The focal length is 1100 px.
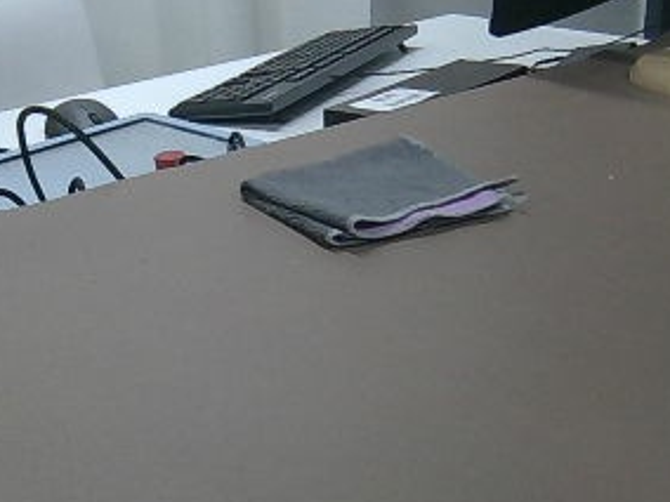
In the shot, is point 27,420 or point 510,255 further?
point 510,255

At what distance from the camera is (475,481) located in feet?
1.269

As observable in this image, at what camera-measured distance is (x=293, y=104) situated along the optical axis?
134.1 centimetres

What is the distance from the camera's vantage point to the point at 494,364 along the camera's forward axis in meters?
0.470

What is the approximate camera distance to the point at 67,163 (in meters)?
1.040

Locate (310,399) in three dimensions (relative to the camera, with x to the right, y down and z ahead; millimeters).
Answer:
(-10, 60, 445)

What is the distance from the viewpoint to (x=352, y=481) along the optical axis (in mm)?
388

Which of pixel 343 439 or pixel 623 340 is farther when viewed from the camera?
pixel 623 340

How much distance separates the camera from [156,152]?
1.067 metres

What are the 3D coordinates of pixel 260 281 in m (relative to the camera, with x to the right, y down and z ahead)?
(-0.038, 0.016, 0.565)

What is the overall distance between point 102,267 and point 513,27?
1.688ft

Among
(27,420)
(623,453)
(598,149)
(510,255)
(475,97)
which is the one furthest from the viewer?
(475,97)

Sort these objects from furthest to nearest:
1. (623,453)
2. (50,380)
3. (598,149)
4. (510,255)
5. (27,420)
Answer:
(598,149) > (510,255) > (50,380) > (27,420) > (623,453)

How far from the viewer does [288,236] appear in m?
0.624

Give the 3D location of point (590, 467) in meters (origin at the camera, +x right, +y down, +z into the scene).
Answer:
(0.090, 0.077, 0.394)

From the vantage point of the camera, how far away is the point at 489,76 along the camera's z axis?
3.719ft

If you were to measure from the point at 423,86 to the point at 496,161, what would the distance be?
14.82 inches

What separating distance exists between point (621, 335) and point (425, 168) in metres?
0.228

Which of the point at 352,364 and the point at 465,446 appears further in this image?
the point at 352,364

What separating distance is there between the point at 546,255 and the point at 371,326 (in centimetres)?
12.1

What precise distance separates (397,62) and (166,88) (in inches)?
12.38

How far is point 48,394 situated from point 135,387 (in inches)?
1.47

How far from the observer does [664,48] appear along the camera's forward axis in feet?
3.186
